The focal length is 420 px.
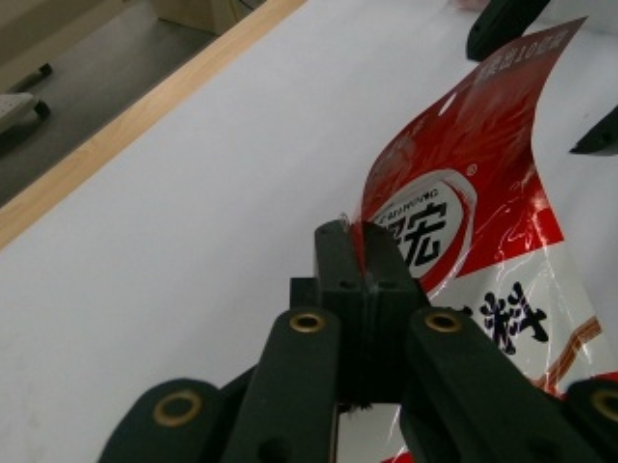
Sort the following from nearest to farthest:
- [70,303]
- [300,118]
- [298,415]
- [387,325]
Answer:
1. [298,415]
2. [387,325]
3. [70,303]
4. [300,118]

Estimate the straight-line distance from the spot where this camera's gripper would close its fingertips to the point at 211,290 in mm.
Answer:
188

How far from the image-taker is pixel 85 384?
0.262m

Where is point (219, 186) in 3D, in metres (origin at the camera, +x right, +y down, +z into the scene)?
(-0.073, -0.037, 0.341)

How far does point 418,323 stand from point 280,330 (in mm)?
24

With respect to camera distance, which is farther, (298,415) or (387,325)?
(387,325)

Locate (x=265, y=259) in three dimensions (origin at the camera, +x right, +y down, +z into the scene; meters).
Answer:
(-0.030, 0.019, 0.289)

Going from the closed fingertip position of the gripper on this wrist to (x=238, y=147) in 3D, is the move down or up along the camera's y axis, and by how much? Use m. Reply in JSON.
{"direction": "up", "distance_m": 0.080}

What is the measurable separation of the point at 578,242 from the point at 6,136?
192.6 cm

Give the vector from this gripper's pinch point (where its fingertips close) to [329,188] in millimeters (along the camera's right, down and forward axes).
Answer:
(7, -40, 201)

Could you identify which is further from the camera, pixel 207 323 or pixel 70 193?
pixel 70 193

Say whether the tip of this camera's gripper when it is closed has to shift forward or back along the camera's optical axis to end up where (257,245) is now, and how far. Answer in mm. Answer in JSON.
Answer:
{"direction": "forward", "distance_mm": 184}

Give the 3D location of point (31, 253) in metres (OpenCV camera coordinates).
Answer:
(-0.227, 0.018, 0.340)

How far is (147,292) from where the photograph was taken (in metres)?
0.293

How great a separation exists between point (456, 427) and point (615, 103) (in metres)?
0.345

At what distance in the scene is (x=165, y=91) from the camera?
1.561 feet

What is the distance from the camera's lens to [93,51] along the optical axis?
6.138 ft

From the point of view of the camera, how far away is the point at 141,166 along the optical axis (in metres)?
0.375

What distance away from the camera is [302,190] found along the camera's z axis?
1.047ft

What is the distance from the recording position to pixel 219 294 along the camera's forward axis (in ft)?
0.919

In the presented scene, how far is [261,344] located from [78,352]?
12.8 centimetres

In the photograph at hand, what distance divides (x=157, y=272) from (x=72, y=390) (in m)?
0.091

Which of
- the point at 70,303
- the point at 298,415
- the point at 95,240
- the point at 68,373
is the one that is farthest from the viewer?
the point at 95,240

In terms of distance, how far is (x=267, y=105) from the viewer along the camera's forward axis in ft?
1.279

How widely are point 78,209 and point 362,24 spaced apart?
33.3 centimetres

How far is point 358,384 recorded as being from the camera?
8.5 cm
